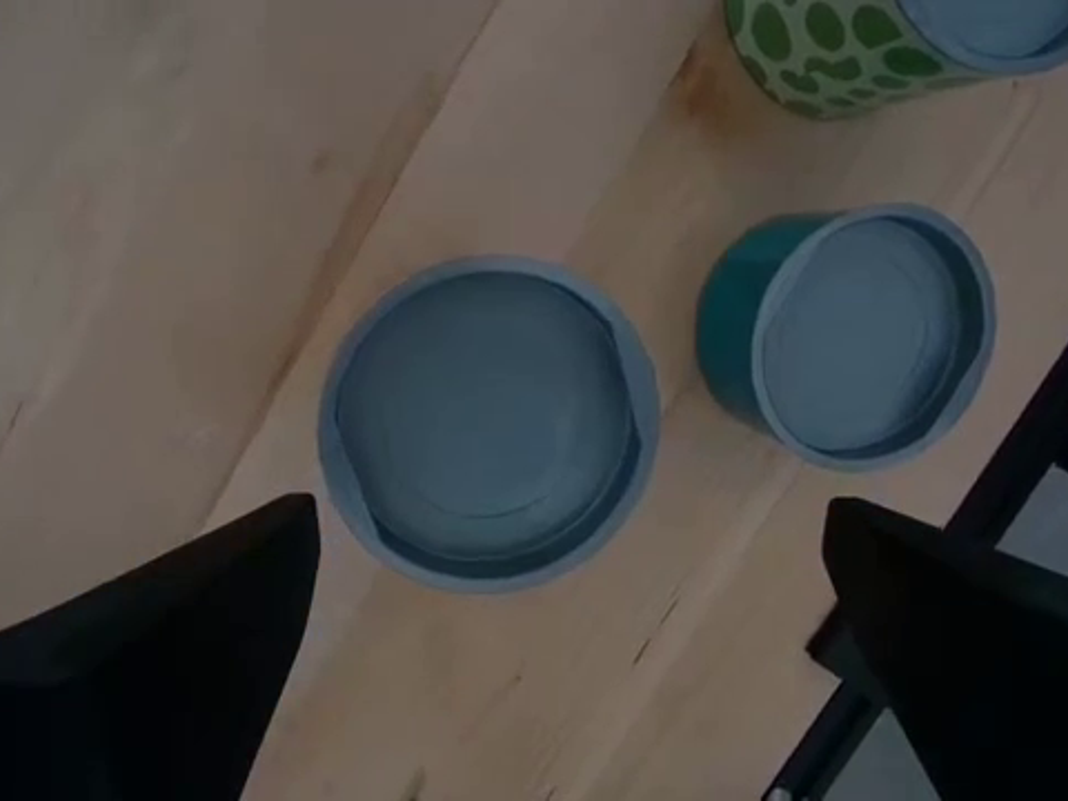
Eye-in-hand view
To reach the horizontal middle of the picture, the green-labelled can at <842, 56> must slide left.
The answer for where the small blue-grey-topped can at <848, 297> is vertically in the image relative to the green-labelled can at <842, 56> is down.
To be in the horizontal centre of the wrist-camera image, the small blue-grey-topped can at <848, 297> would need to be nudged to the left.
